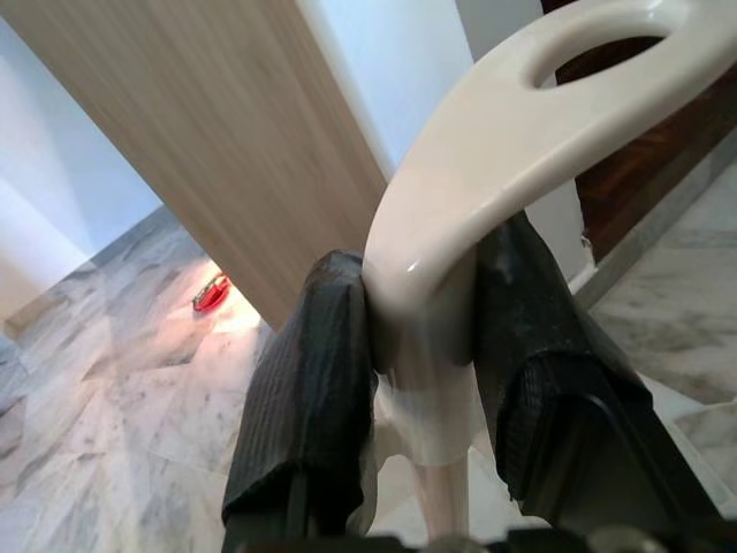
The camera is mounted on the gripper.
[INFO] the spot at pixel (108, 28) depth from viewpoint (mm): 799
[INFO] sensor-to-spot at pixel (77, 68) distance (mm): 799
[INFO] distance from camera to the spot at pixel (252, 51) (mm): 892
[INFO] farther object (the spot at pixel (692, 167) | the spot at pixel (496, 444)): spot at pixel (692, 167)
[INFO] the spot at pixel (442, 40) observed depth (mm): 668
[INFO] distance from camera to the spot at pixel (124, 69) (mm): 820
